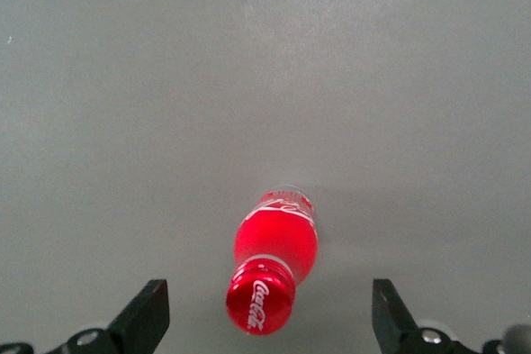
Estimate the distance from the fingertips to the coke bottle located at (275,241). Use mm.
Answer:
25
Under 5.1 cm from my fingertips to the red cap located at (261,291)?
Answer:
yes
